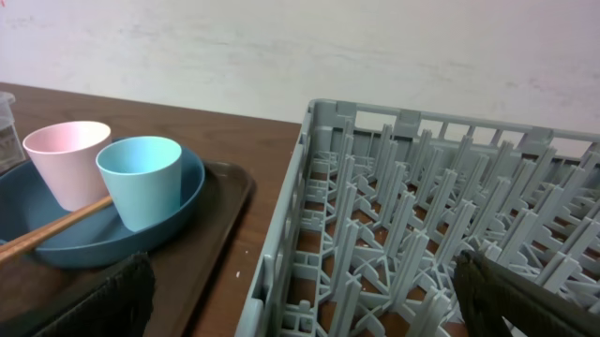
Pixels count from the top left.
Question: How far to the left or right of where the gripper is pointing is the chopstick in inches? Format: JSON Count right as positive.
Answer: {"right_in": -8.1}

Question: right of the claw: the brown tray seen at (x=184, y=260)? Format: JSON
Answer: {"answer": false}

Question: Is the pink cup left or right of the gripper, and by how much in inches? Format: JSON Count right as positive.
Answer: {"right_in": -8.9}

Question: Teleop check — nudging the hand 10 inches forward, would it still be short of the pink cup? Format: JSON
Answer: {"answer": false}

